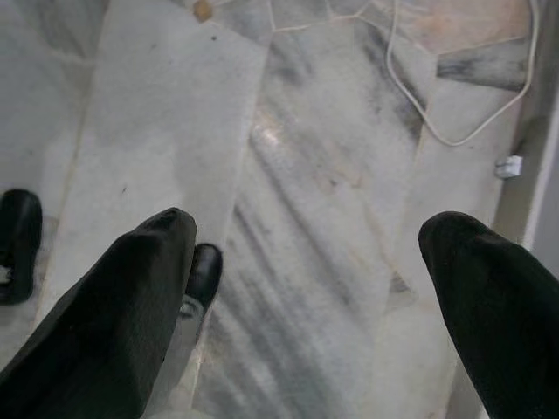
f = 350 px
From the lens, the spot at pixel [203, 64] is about 63.5 cm away.
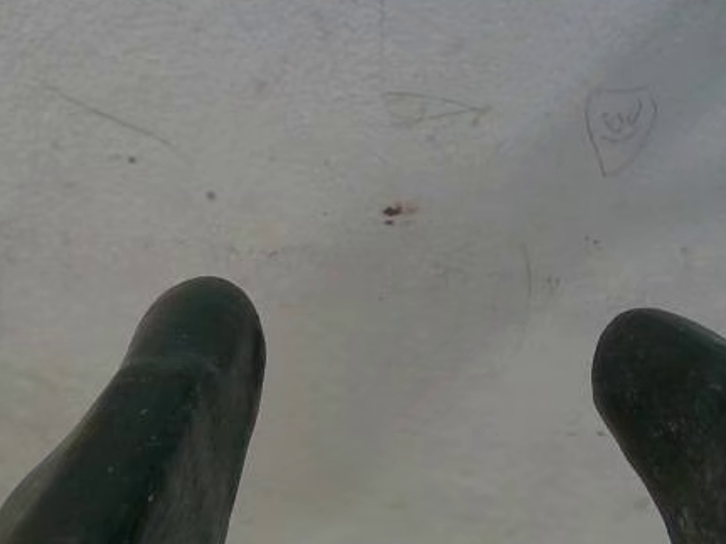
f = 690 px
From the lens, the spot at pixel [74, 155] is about 36.4 cm away.
